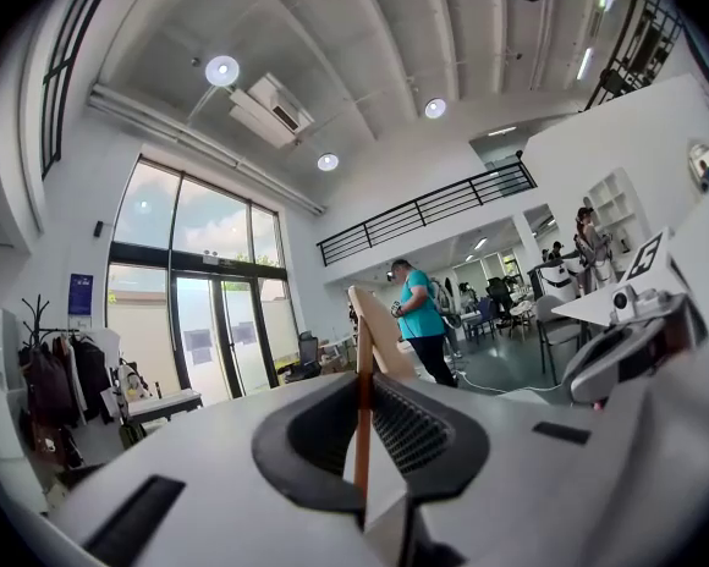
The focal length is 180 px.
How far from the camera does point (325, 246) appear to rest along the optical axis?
5.820 meters

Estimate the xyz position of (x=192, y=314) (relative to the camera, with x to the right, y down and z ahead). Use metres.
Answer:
(-2.621, 0.510, 2.436)

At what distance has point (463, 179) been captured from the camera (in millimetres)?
4097

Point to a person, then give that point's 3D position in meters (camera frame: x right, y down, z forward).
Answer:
(423, 325), at (0.665, 0.410, 1.693)

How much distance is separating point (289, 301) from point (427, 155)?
5588 millimetres

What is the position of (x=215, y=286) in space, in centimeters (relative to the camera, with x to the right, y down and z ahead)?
(-253.4, 6.1, 294.4)

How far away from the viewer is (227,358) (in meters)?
2.741

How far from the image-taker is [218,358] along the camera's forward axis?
102.09 inches

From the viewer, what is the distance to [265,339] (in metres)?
3.534

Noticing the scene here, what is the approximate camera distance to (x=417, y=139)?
14.956 feet

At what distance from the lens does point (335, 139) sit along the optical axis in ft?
15.206

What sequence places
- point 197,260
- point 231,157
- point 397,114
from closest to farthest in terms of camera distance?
point 197,260 < point 231,157 < point 397,114

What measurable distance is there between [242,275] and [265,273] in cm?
64.5

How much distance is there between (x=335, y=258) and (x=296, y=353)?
298.6 centimetres

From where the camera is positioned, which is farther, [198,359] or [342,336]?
[342,336]

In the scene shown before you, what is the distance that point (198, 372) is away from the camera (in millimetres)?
2223

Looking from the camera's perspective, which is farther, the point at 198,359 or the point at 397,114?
the point at 397,114

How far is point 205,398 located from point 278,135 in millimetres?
5231
